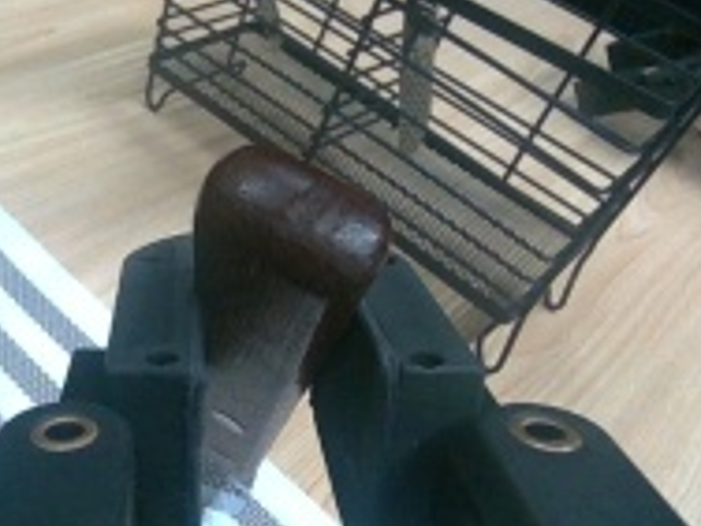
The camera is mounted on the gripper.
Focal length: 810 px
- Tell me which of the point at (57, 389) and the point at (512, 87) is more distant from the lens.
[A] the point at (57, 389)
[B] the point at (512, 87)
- B
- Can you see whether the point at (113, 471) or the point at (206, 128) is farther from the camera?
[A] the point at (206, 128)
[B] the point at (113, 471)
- A
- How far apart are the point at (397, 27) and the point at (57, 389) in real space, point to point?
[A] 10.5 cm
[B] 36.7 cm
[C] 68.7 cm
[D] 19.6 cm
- B
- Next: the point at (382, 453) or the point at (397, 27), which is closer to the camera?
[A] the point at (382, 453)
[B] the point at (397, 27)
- A
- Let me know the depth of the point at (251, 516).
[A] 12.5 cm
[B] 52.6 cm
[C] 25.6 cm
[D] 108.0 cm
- C
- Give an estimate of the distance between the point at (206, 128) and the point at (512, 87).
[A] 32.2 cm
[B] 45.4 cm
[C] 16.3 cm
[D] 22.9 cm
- D
